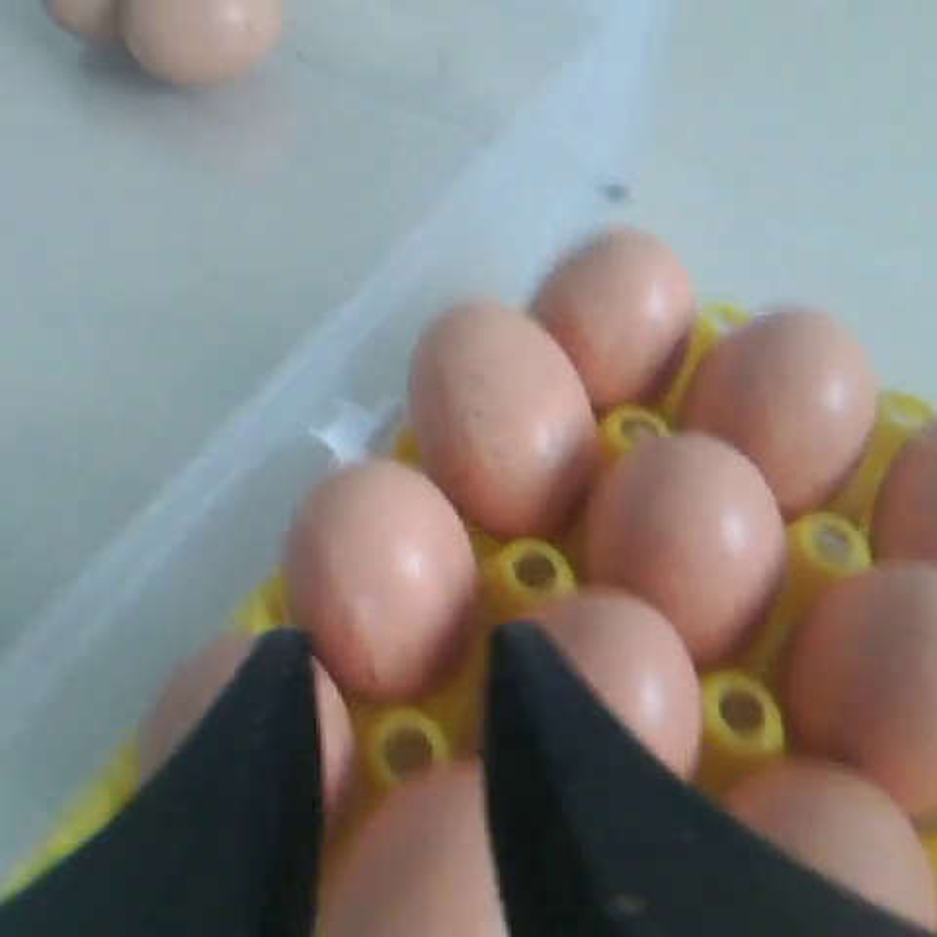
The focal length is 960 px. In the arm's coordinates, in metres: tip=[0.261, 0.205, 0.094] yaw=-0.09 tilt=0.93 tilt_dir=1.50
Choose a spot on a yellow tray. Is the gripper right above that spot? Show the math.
Yellow tray: pixel (526, 572)
Going straight down, the gripper lands at: (392, 795)
Offset right in the image ≈ 0.030 m
Offset up in the image ≈ 0.051 m
Image right, in the arm's axes = (cos(yaw), sin(yaw)) = (cos(-0.09), sin(-0.09)) = (0.996, -0.090)
Image up, in the arm's axes = (-sin(yaw), cos(yaw)) = (0.090, 0.996)
Move = offset right × image right + offset up × image up = 0.030 × (0.996, -0.090) + 0.051 × (0.090, 0.996) = (0.034, 0.048) m
Target = tip + move = (0.261, 0.205) + (0.034, 0.048) = (0.295, 0.253) m
Length of the move = √(0.034² + 0.048²) = 0.059 m
Lined up (within 0.02 m)? 0.059 ≥ 0.02, so no
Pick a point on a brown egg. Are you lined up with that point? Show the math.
Brown egg: pixel (420, 859)
Going straight down, the gripper lands at: (392, 795)
Offset right in the image ≈ 0.005 m
Offset up in the image ≈ -0.012 m
Image right, in the arm's axes = (cos(yaw), sin(yaw)) = (cos(-0.09), sin(-0.09)) = (0.996, -0.090)
Image up, in the arm's axes = (-sin(yaw), cos(yaw)) = (0.090, 0.996)
Move = offset right × image right + offset up × image up = 0.005 × (0.996, -0.090) + (-0.012) × (0.090, 0.996) = (0.004, -0.012) m
Target = tip + move = (0.261, 0.205) + (0.004, -0.012) = (0.265, 0.193) m
Length of the move = √(0.004² + (-0.012)²) = 0.013 m
Lined up (within 0.02 m)? 0.013 < 0.02, so yes
